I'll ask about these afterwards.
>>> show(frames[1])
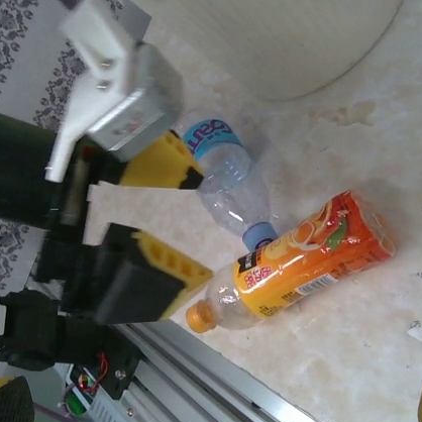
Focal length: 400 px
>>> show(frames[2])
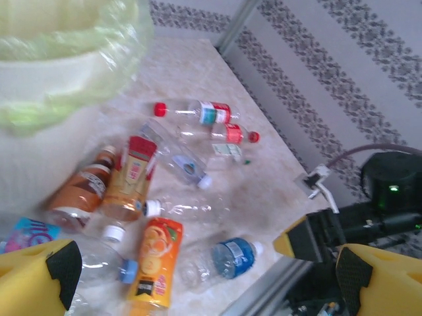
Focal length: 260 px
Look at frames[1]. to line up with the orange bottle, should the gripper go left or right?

right

